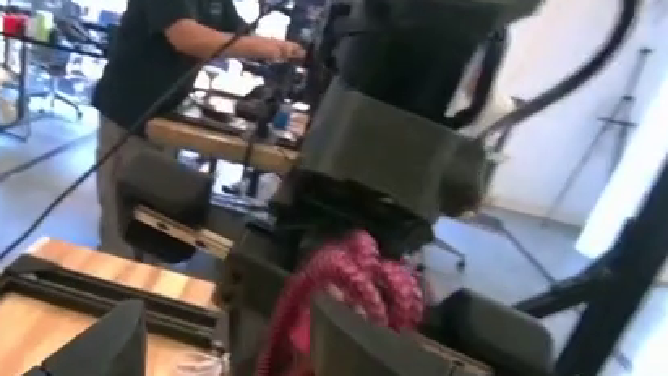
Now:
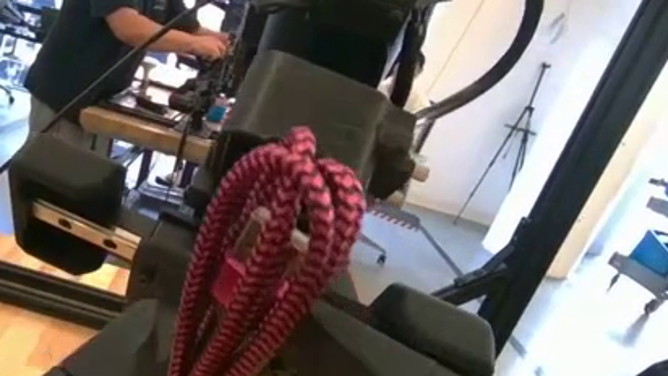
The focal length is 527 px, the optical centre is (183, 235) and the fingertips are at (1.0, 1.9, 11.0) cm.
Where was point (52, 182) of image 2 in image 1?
[149, 191]
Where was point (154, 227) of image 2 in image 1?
[241, 234]
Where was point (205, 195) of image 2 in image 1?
[285, 207]
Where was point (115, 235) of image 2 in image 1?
[204, 237]
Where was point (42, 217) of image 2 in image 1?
[143, 220]
